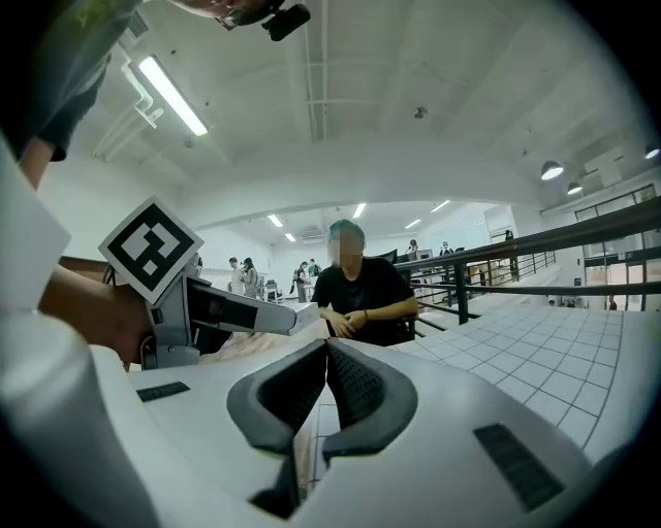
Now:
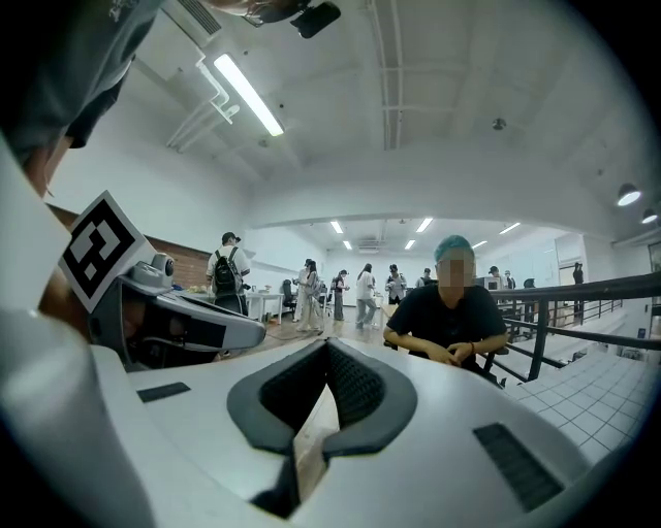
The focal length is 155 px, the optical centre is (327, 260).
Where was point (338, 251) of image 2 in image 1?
[282, 244]
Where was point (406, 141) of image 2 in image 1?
[333, 132]
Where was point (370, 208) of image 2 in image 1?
[300, 200]
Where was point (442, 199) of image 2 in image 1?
[368, 185]
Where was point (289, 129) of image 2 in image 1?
[214, 128]
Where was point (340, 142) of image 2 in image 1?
[268, 137]
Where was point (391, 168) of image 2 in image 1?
[319, 159]
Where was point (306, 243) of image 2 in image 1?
[247, 241]
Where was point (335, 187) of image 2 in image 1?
[265, 182]
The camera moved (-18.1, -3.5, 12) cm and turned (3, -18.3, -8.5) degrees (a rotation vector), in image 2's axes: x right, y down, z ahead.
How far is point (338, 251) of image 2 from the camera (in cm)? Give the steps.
Same point in image 1: (282, 244)
Lens distortion: small
With the camera's turn undone = (282, 244) rotated by (-3, 18.3, 8.5) degrees = (335, 250)
Shift in x = 335 - 338 = -3 px, too small to triangulate
Depth ~ 615.4 cm
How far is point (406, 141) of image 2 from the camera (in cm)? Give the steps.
Same point in image 1: (333, 132)
Lens distortion: too large to triangulate
Depth ~ 216.1 cm
